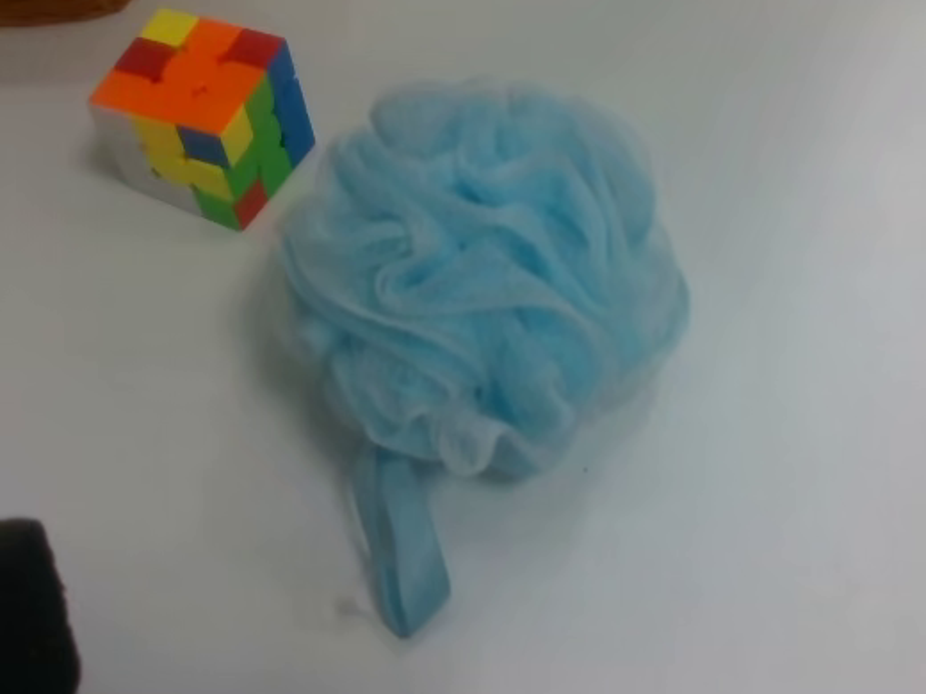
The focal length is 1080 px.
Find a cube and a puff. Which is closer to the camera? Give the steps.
Cube: pixel (202, 114), depth ~ 34.7 cm
Puff: pixel (483, 276), depth ~ 29.1 cm
Compare the depths: 29.1 < 34.7
Closer to the camera: puff
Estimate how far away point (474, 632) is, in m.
0.296
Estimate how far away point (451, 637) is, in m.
0.295
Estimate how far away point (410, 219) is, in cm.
29.8
